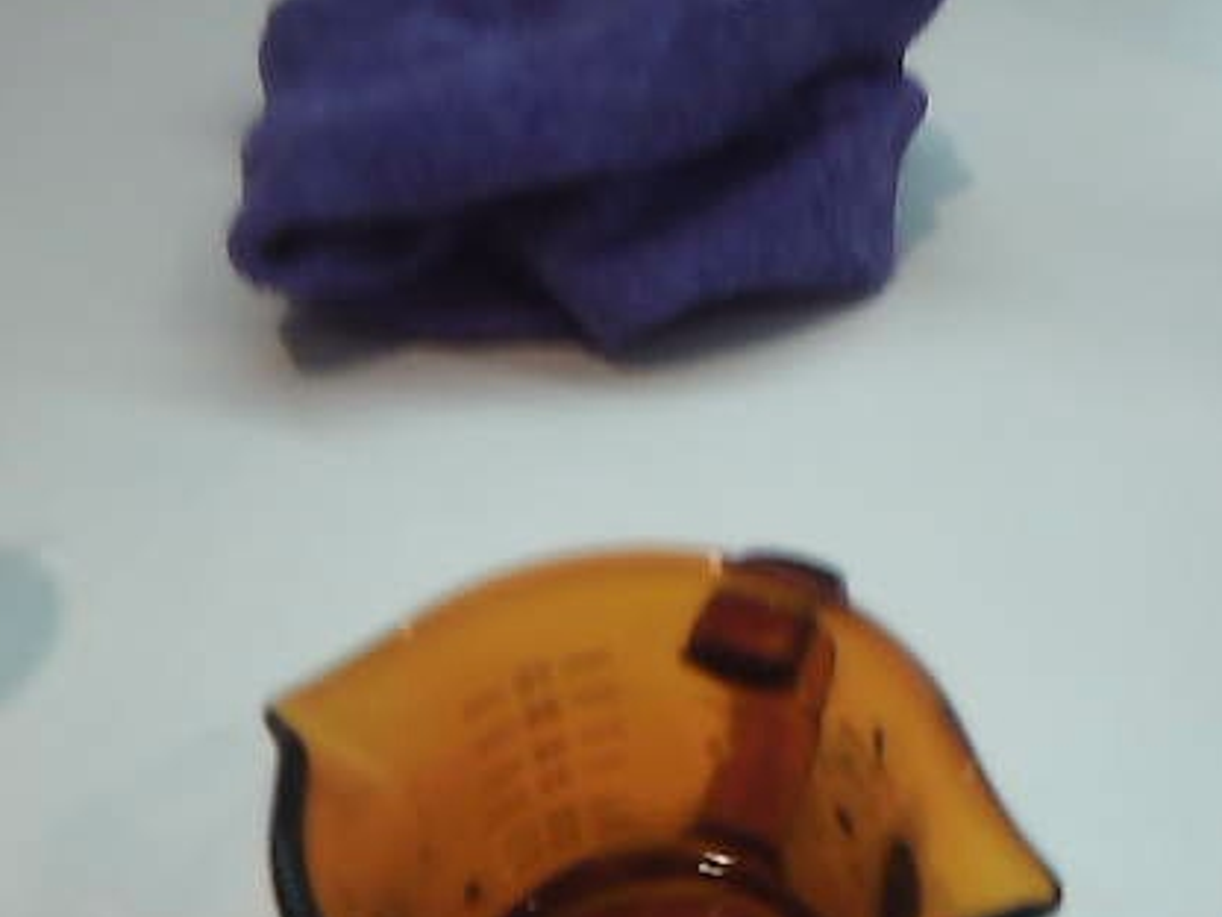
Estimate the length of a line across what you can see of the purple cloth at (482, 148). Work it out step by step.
True span ≈ 12.1 cm
Opposite edges: (245, 148), (903, 148)
Span in pixels = 903 - 245 = 658 px
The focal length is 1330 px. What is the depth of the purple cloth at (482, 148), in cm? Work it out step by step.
Depth = focal length · true span / span in pixels = 1330 · 12.1 / 658 = 24.5 cm
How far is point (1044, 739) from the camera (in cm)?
19.6
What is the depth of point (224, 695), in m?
0.197
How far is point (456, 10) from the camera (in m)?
0.281
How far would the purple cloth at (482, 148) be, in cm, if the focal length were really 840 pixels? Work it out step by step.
Depth = focal length · true span / span in pixels = 840 · 12.1 / 658 = 15.4 cm
